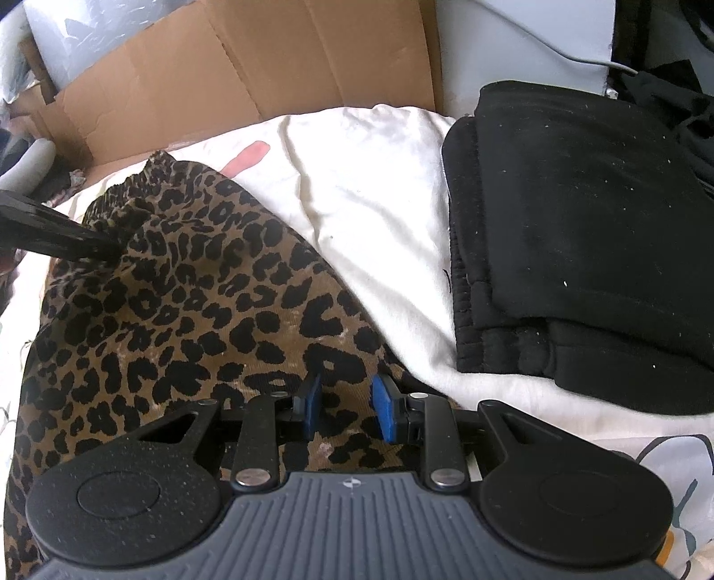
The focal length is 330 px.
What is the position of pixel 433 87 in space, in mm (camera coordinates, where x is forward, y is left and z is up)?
(292, -82, 224)

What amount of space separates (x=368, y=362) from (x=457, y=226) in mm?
101

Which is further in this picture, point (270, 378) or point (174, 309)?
point (174, 309)

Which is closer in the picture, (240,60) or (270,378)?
(270,378)

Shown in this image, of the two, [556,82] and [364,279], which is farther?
[556,82]

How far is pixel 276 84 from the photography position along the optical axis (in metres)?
0.33

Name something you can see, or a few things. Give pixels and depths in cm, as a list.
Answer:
- gathered waistband (130, 201): 25.9 cm
- cardboard box (250, 76): 32.0 cm
- black clothes (580, 232): 14.7 cm

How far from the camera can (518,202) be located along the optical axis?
6.81 inches

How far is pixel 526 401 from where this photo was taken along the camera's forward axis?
0.440 ft

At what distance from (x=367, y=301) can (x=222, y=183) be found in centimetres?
16.8

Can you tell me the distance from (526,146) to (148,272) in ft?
0.97

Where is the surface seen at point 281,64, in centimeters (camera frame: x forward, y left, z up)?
(29.9, 8.3, 26.5)

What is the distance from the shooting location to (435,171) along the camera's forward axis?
0.23 meters

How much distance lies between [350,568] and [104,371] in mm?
214

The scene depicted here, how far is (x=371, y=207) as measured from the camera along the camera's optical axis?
226 millimetres

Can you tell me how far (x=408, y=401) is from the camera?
0.10m

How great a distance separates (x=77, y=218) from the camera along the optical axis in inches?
13.80

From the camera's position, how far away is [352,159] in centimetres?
26.5
